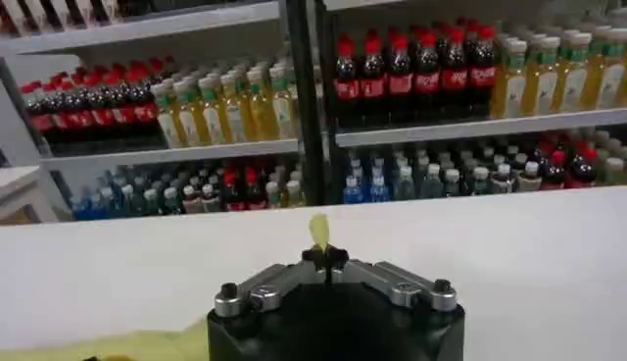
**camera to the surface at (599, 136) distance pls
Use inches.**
About 39.7 inches from the camera.

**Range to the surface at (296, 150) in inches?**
Estimated at 37.3 inches.

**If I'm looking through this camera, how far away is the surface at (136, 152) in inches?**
Depth: 39.4 inches.

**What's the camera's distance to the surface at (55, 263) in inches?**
Somewhere near 16.6 inches.

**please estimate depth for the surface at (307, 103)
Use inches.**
The surface at (307, 103) sits about 31.8 inches away.

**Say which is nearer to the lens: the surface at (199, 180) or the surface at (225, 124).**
Looks like the surface at (225, 124).

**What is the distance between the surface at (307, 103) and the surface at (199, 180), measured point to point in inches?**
21.4 inches

